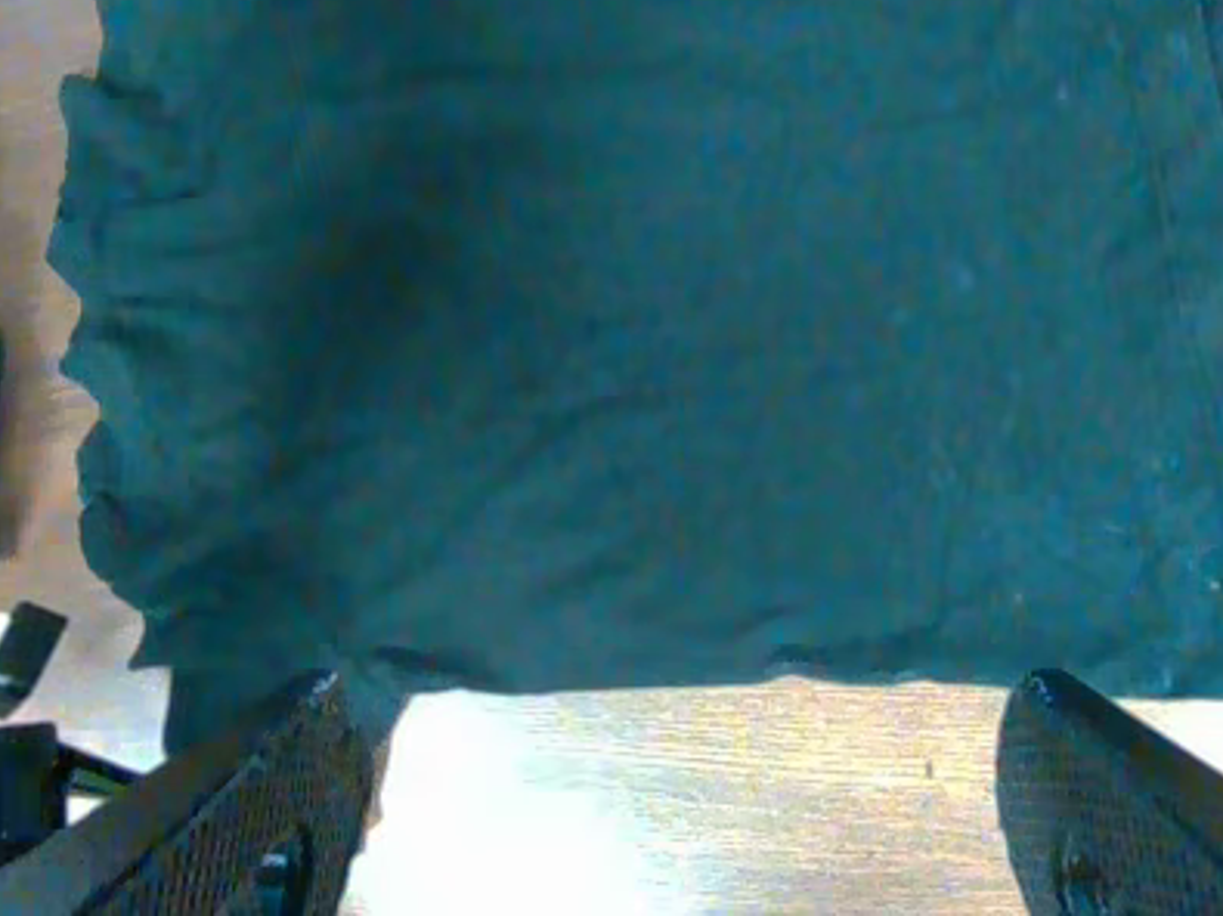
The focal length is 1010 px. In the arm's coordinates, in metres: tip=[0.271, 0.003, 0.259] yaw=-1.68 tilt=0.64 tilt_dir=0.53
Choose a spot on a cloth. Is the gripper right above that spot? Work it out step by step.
Cloth: pixel (673, 261)
Going straight down, the gripper lands at: (1005, 512)
Error right in the image ≈ -0.123 m
Error up in the image ≈ 0.093 m
Image right, in the arm's axes = (cos(yaw), sin(yaw)) = (cos(-1.68), sin(-1.68)) = (-0.109, -0.994)
Image up, in the arm's axes = (-sin(yaw), cos(yaw)) = (0.994, -0.109)
Move = error right × image right + error up × image up = -0.123 × (-0.109, -0.994) + 0.093 × (0.994, -0.109) = (0.106, 0.112) m
Goal = tip + move = (0.271, 0.003) + (0.106, 0.112) = (0.377, 0.115) m
Distance to move = √(0.106² + 0.112²) = 0.154 m
Lined up (within 0.02 m)? 0.154 ≥ 0.02, so no
